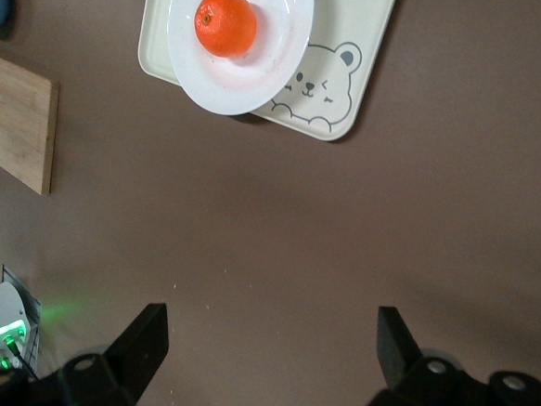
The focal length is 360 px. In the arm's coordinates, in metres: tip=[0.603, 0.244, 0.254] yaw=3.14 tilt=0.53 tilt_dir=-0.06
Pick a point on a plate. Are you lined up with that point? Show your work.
Plate: at (227, 85)
Where the gripper would land: (407, 220)
Gap right in the image ≈ -0.234 m
Gap up in the image ≈ 0.164 m
Image right, in the arm's axes = (cos(yaw), sin(yaw)) = (cos(3.14), sin(3.14)) = (-1.000, 0.002)
Image up, in the arm's axes = (-sin(yaw), cos(yaw)) = (-0.002, -1.000)
Move = gap right * image right + gap up * image up = -0.234 * (-1.000, 0.002) + 0.164 * (-0.002, -1.000) = (0.234, -0.164) m
Target = tip + move = (0.603, 0.244) + (0.234, -0.164) = (0.837, 0.080) m
Length of the move = sqrt(0.234^2 + (-0.164)^2) = 0.286 m
Lined up (within 0.02 m)? 0.286 >= 0.02, so no
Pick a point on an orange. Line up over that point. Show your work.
Orange: at (225, 18)
Where the gripper would land: (407, 220)
Gap right in the image ≈ -0.195 m
Gap up in the image ≈ 0.230 m
Image right, in the arm's axes = (cos(yaw), sin(yaw)) = (cos(3.14), sin(3.14)) = (-1.000, 0.002)
Image up, in the arm's axes = (-sin(yaw), cos(yaw)) = (-0.002, -1.000)
Move = gap right * image right + gap up * image up = -0.195 * (-1.000, 0.002) + 0.230 * (-0.002, -1.000) = (0.195, -0.230) m
Target = tip + move = (0.603, 0.244) + (0.195, -0.230) = (0.798, 0.014) m
Length of the move = sqrt(0.195^2 + (-0.230)^2) = 0.302 m
Lined up before moving (within 0.02 m)? 0.302 >= 0.02, so no
